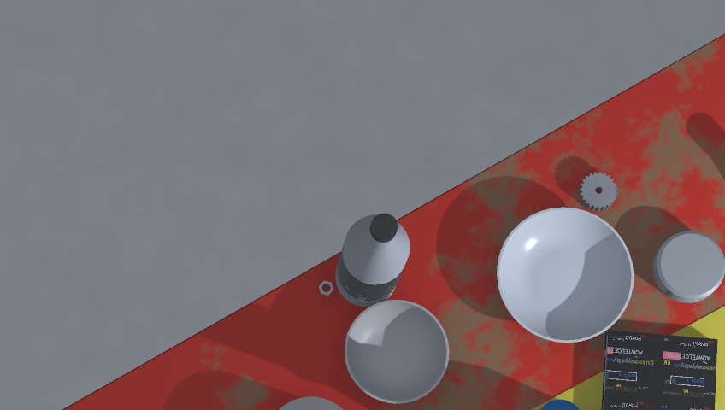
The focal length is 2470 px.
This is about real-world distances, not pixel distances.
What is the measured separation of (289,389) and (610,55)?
104.1cm

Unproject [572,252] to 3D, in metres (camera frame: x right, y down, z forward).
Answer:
(0.259, 0.058, 3.047)

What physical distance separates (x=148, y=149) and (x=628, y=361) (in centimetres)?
100.6

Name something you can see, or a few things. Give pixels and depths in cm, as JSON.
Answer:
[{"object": "bottle", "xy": [372, 260], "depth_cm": 280.9}, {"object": "can", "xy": [689, 266], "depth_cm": 302.1}]

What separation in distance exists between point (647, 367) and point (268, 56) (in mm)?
1001

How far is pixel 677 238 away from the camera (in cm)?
302.8

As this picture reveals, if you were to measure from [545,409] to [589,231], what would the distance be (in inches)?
9.22

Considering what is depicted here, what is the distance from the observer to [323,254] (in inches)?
145.90

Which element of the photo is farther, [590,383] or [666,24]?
[666,24]

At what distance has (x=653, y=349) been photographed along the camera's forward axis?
300.8 cm

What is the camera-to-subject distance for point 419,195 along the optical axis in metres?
3.73

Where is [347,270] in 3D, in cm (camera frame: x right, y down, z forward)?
(-1.7, 7.6, 287.7)

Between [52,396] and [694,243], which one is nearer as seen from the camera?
[694,243]

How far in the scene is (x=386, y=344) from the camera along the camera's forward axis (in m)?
3.01

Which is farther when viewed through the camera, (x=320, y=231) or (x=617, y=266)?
(x=320, y=231)

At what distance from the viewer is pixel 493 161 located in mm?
3753

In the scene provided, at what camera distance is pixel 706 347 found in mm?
3013

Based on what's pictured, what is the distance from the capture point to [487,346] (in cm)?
301.9
